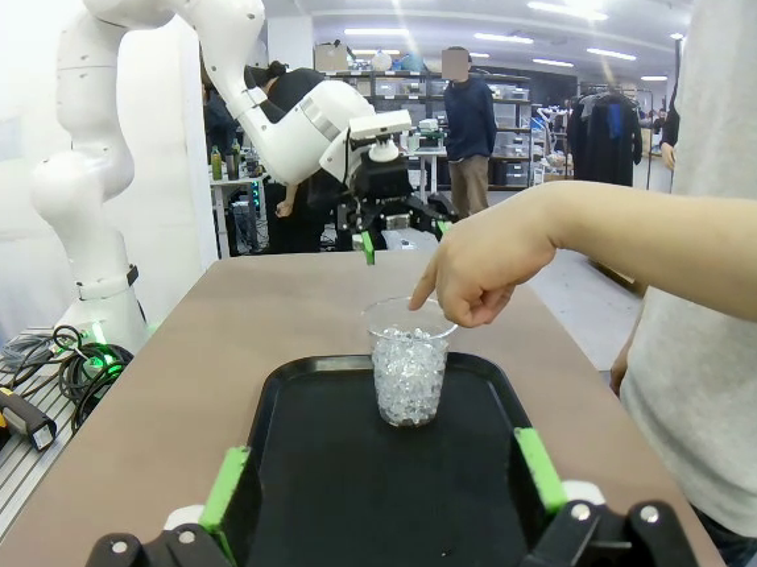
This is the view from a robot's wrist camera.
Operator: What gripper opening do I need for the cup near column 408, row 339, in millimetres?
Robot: 63
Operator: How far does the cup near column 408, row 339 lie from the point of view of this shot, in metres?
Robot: 0.383
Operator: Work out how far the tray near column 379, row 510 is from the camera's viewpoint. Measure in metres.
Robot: 0.339
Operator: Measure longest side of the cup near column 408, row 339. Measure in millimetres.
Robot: 118
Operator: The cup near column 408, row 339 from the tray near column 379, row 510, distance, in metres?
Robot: 0.137
